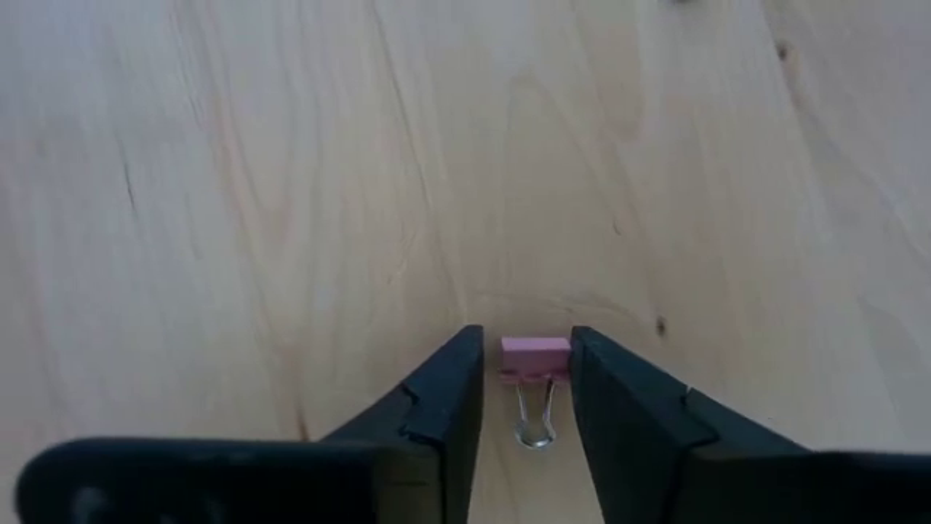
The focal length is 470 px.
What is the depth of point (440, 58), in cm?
10.6
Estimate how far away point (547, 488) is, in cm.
10.5
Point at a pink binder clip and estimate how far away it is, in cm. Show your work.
Position in the image: (534, 357)
Edge pixels: (535, 338), (535, 449)
Size in the image = 449 - 338 = 111 px
Actual size ≈ 2.6 cm
Depth = focal length · actual size / size in the image = 470 · 2.6 / 111 = 11.0 cm
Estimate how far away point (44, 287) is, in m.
0.10
